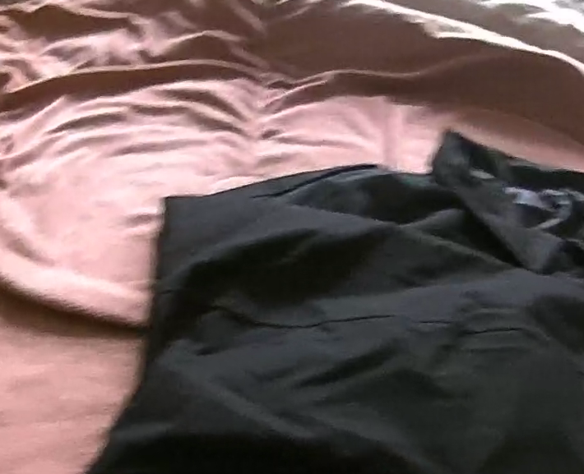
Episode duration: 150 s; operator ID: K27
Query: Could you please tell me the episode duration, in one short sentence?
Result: The episode duration is 150 s.
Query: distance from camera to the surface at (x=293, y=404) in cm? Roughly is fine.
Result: 18
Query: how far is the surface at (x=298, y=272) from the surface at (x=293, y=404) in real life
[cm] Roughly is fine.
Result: 8
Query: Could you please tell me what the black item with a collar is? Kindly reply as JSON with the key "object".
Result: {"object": "garment"}
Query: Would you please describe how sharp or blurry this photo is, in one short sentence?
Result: The photo is rather soft and blurry, with little fine detail.
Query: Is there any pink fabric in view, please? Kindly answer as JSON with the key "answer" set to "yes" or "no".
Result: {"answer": "yes"}
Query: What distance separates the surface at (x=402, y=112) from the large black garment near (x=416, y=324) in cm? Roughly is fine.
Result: 31
